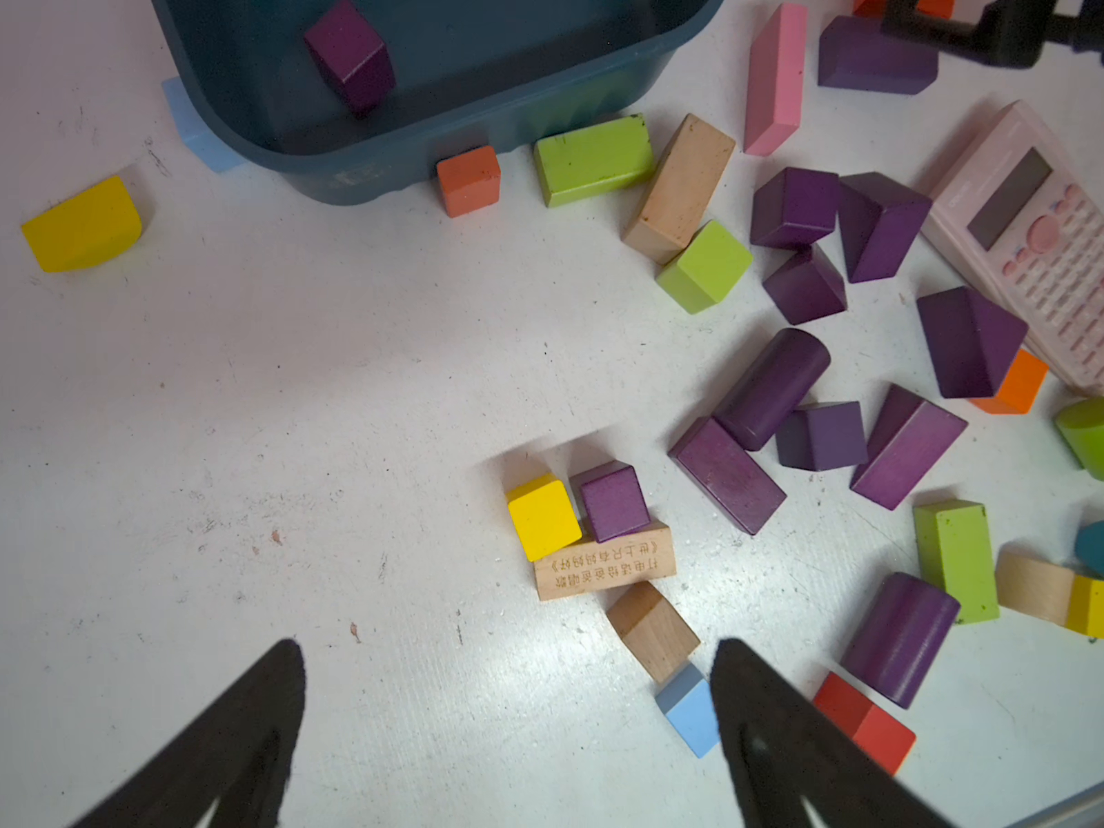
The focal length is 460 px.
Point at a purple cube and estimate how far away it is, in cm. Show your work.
Position in the image: (615, 502)
Edge pixels: (583, 512), (641, 489)
Apparent size = sqrt((641 - 583)^2 + (512 - 489)^2) = 62 px
Physical size ≈ 3.0 cm
Distance = focal length * physical size / apparent size = 460 * 3.0 / 62 = 22.3 cm
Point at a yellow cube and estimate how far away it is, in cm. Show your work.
Position in the image: (544, 517)
Edge pixels: (515, 529), (572, 504)
Apparent size = sqrt((572 - 515)^2 + (529 - 504)^2) = 62 px
Physical size ≈ 3.0 cm
Distance = focal length * physical size / apparent size = 460 * 3.0 / 62 = 22.3 cm
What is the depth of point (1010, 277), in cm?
25.5
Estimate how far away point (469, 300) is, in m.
0.253
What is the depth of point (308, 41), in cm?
22.0
